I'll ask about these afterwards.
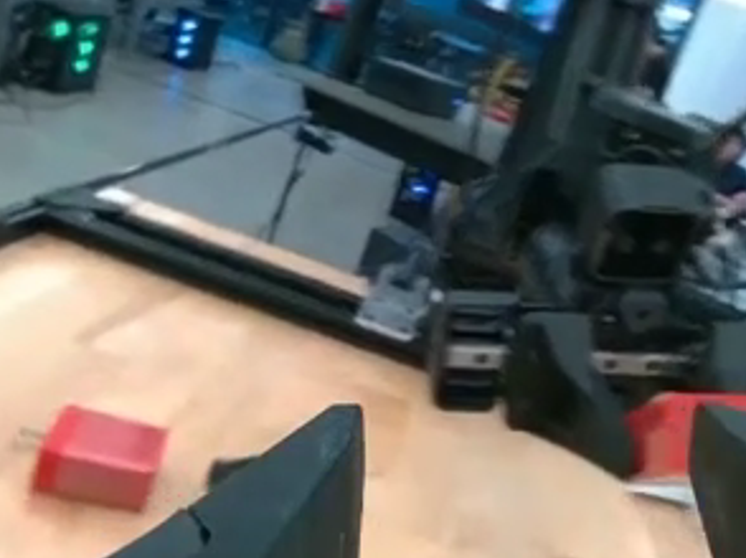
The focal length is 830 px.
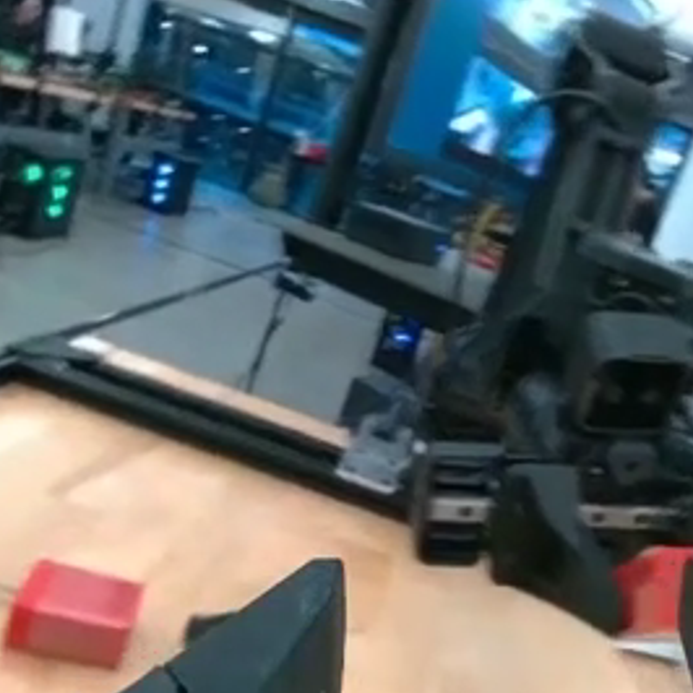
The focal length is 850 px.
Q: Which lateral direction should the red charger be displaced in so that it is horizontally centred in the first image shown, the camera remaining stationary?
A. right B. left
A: A
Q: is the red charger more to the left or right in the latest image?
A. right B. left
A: B
